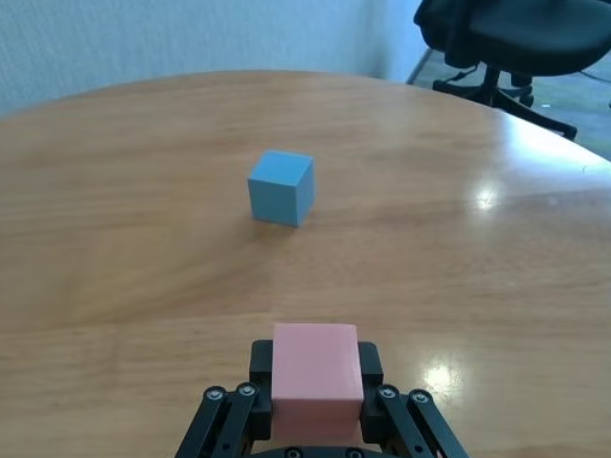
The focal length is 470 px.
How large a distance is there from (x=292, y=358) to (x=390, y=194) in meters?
0.171

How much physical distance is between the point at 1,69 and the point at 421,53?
6.988 feet

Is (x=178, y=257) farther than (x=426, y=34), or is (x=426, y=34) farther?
(x=426, y=34)

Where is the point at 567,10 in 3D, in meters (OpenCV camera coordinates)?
(0.831, -0.696, 1.540)

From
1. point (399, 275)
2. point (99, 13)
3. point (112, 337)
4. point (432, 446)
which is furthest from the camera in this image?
point (99, 13)

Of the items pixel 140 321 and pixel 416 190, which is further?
pixel 416 190

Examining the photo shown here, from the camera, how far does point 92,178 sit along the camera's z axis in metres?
0.326

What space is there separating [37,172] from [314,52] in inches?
34.44

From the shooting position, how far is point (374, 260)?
0.839 ft

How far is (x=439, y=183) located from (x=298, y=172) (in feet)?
0.322

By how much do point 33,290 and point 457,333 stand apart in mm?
218

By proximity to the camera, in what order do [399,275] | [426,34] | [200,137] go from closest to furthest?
[399,275] < [200,137] < [426,34]

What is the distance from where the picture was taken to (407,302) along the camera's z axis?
23.3 cm

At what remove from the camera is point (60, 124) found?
0.390 metres

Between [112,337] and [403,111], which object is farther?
[403,111]

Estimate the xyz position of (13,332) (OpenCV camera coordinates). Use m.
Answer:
(-0.144, 0.051, 0.224)

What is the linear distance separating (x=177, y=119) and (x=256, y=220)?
15.4cm

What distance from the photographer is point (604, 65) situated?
2.293m

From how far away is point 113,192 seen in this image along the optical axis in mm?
312

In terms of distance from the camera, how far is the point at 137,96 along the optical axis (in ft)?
1.389

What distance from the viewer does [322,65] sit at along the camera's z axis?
1.165 m

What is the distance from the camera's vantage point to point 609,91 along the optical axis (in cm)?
208.2

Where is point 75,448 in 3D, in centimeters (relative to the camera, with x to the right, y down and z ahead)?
(-9.1, 8.7, 17.9)
